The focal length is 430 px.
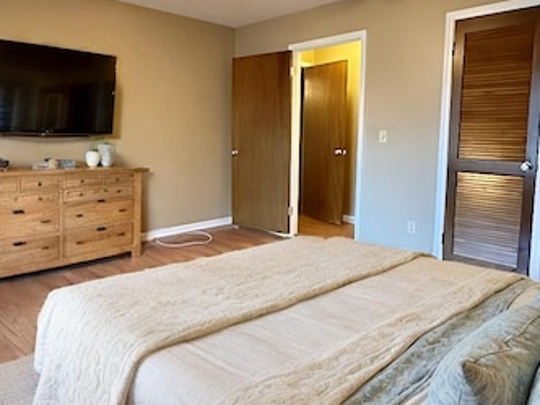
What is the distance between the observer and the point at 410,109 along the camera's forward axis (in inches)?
151

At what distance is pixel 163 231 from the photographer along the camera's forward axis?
4.88 metres

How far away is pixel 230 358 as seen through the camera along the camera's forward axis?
4.32 feet

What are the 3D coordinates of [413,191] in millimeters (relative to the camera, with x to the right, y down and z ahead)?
(1270, -116, 3892)

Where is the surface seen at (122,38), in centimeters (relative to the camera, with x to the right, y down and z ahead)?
(-153, -170, 419)

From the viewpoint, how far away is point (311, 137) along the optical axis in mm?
6035

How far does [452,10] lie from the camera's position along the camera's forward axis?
3482 millimetres

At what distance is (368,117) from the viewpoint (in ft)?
13.5

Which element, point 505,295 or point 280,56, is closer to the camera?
point 505,295

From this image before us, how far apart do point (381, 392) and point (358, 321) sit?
42 cm

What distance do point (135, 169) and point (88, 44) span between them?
132 centimetres

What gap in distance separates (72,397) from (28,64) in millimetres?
3071

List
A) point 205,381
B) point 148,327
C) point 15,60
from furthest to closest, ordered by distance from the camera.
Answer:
point 15,60 > point 148,327 > point 205,381

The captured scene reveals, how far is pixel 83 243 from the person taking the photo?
3708mm

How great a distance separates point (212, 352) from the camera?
1.35 m

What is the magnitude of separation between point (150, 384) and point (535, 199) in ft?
10.2

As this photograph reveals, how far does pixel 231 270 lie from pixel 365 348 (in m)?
0.84

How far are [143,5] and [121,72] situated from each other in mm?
749

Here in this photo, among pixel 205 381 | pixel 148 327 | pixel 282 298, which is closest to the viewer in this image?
pixel 205 381

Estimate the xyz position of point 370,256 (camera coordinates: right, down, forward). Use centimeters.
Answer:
(52, 27, 231)

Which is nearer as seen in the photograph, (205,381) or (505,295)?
(205,381)

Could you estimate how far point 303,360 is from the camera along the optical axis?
4.30ft

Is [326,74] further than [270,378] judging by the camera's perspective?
Yes
